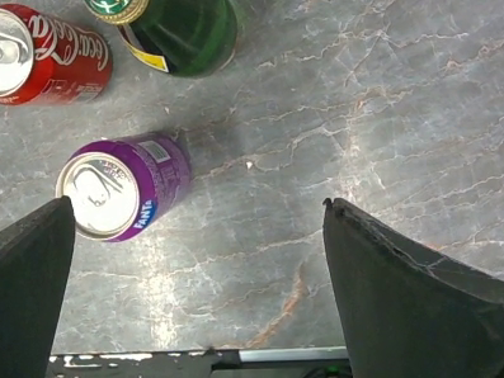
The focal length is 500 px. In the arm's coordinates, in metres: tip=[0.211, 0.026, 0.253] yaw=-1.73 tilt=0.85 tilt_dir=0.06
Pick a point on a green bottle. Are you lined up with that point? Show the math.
Green bottle: pixel (175, 20)
Going straight down, the gripper lands at: (272, 159)
Offset right in the image: about -0.037 m
Offset up in the image: about 0.080 m
Image right, in the arm's axes = (cos(yaw), sin(yaw)) = (cos(-1.73), sin(-1.73)) = (-0.159, -0.987)
Image up, in the arm's axes = (-sin(yaw), cos(yaw)) = (0.987, -0.159)
Move = offset right * image right + offset up * image up = -0.037 * (-0.159, -0.987) + 0.080 * (0.987, -0.159) = (0.085, 0.024) m
Target = tip + move = (0.211, 0.026) + (0.085, 0.024) = (0.296, 0.050) m
Length of the move = sqrt(0.085^2 + 0.024^2) = 0.088 m
Lined up (within 0.02 m)? 0.088 >= 0.02, so no
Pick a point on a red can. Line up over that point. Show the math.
Red can: pixel (20, 56)
Going straight down, the gripper lands at: (272, 159)
Offset right in the image: about -0.141 m
Offset up in the image: about 0.069 m
Image right, in the arm's axes = (cos(yaw), sin(yaw)) = (cos(-1.73), sin(-1.73)) = (-0.159, -0.987)
Image up, in the arm's axes = (-sin(yaw), cos(yaw)) = (0.987, -0.159)
Move = offset right * image right + offset up * image up = -0.141 * (-0.159, -0.987) + 0.069 * (0.987, -0.159) = (0.091, 0.128) m
Target = tip + move = (0.211, 0.026) + (0.091, 0.128) = (0.302, 0.154) m
Length of the move = sqrt(0.091^2 + 0.128^2) = 0.157 m
Already lined up (within 0.02 m)? 0.157 >= 0.02, so no
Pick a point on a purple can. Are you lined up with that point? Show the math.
Purple can: pixel (122, 183)
Going straight down, the gripper lands at: (272, 159)
Offset right in the image: about -0.077 m
Offset up in the image: about -0.007 m
Image right, in the arm's axes = (cos(yaw), sin(yaw)) = (cos(-1.73), sin(-1.73)) = (-0.159, -0.987)
Image up, in the arm's axes = (-sin(yaw), cos(yaw)) = (0.987, -0.159)
Move = offset right * image right + offset up * image up = -0.077 * (-0.159, -0.987) + (-0.007) * (0.987, -0.159) = (0.005, 0.077) m
Target = tip + move = (0.211, 0.026) + (0.005, 0.077) = (0.216, 0.103) m
Length of the move = sqrt(0.005^2 + 0.077^2) = 0.077 m
Lined up (within 0.02 m)? 0.077 >= 0.02, so no
